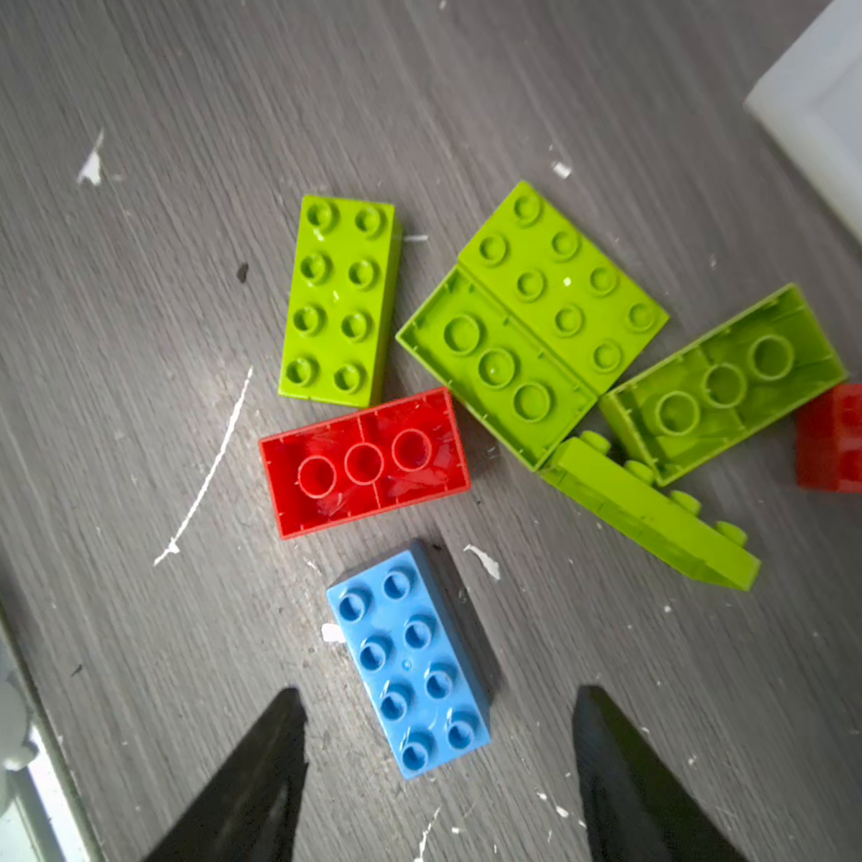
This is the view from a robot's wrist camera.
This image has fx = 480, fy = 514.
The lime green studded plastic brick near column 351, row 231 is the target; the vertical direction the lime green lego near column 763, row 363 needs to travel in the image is up.
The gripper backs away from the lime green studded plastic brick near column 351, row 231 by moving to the right.
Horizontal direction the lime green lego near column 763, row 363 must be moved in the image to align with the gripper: left.
